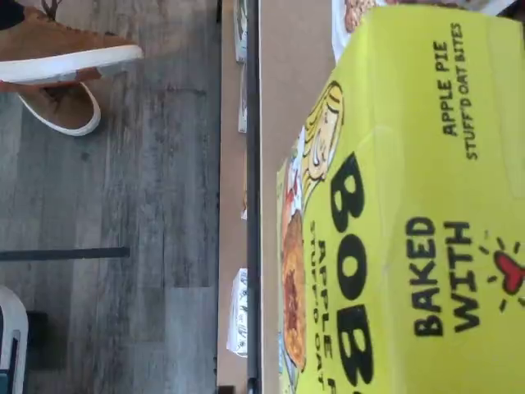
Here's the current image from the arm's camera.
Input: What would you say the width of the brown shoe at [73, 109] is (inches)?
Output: Best guess: 3.4 inches.
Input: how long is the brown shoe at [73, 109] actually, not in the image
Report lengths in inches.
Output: Around 5.1 inches long.
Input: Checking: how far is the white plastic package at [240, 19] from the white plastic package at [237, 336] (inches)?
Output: Around 22.9 inches.
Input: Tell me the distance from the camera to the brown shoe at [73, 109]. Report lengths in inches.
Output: Estimated at 38.4 inches.
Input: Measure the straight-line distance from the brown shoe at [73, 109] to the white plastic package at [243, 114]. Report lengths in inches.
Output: Roughly 13.3 inches.
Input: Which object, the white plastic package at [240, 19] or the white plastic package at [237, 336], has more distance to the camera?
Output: Farther: the white plastic package at [240, 19]
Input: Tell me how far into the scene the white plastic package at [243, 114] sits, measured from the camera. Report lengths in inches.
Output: I'd estimate 36.8 inches.
